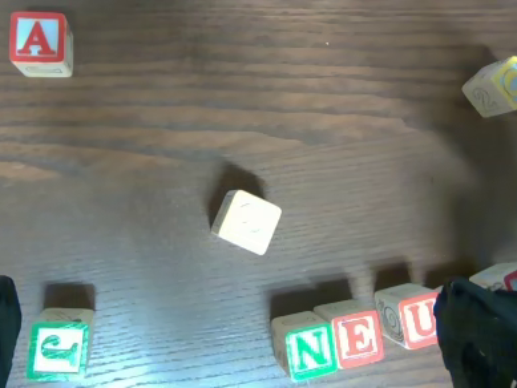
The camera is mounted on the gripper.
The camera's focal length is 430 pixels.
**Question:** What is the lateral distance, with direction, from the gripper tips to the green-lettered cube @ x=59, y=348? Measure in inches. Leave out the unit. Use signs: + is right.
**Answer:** -3.4

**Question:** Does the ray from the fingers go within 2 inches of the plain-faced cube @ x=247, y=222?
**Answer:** nope

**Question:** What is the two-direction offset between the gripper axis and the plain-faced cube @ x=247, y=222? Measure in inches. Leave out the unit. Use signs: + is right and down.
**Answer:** [0.6, 3.1]

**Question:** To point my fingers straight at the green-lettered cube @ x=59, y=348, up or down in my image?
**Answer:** down

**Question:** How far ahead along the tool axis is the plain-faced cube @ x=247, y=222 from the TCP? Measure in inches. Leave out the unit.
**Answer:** 5.5

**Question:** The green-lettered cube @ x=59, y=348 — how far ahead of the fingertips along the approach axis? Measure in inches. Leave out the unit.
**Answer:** 3.4

